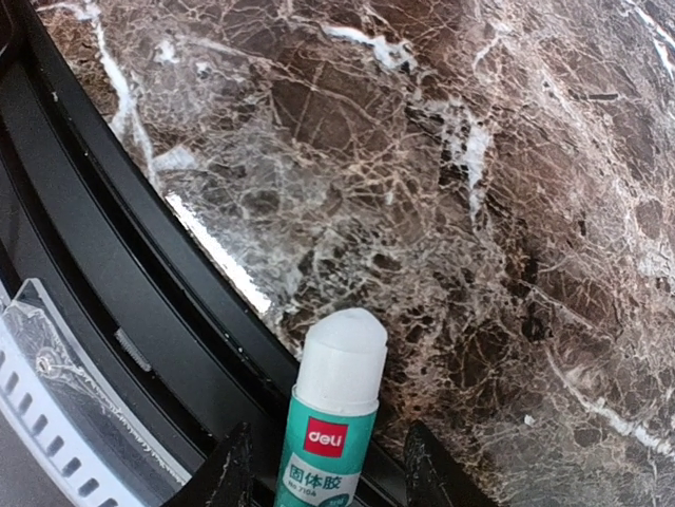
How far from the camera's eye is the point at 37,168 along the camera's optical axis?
0.345ft

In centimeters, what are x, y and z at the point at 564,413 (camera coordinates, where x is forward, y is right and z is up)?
(10.1, 8.4, -5.6)

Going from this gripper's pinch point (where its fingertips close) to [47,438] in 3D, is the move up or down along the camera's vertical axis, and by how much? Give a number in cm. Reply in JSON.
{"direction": "down", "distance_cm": 2.4}

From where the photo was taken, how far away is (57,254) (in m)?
0.11

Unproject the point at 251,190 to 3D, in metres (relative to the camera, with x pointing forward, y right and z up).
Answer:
(0.104, -0.022, 0.019)

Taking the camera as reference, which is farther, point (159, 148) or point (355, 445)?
point (159, 148)

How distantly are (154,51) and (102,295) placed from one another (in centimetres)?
8.7

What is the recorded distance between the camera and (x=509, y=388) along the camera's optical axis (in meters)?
0.10

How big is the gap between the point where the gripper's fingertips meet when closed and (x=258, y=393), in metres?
0.03

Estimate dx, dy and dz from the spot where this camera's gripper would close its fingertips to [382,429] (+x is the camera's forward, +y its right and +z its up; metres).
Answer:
(0.009, 0.017, -0.002)

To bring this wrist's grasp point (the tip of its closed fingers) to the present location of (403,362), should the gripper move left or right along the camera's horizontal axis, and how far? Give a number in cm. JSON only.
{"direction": "right", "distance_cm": 2.2}

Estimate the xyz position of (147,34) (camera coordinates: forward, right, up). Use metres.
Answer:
(0.104, -0.066, 0.081)

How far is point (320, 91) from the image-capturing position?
4.04 inches

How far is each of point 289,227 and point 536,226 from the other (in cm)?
7.7

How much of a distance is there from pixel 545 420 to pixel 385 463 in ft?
0.19

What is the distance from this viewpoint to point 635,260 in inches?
3.91

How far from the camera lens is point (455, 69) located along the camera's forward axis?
10.1 centimetres

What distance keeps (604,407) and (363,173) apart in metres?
0.12

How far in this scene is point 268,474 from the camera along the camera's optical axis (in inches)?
4.06

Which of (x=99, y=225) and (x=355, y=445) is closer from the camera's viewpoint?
(x=355, y=445)

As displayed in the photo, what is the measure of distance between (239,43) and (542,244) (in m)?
0.12

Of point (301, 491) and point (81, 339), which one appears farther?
point (81, 339)

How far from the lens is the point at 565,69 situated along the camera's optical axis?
0.10m

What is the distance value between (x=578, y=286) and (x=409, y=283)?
0.197 ft

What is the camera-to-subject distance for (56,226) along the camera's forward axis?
0.11 meters
